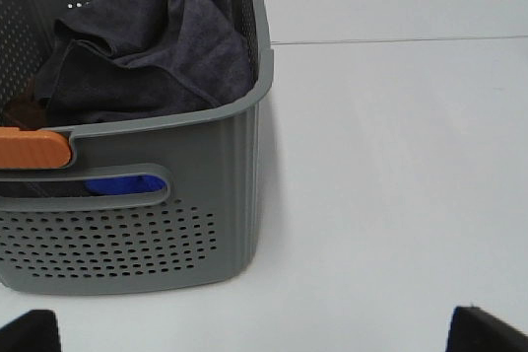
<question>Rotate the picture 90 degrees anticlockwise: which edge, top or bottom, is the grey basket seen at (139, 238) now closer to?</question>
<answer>bottom</answer>
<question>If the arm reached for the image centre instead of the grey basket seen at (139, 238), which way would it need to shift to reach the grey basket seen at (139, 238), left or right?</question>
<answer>left</answer>
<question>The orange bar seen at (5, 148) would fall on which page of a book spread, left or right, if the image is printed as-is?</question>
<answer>left</answer>
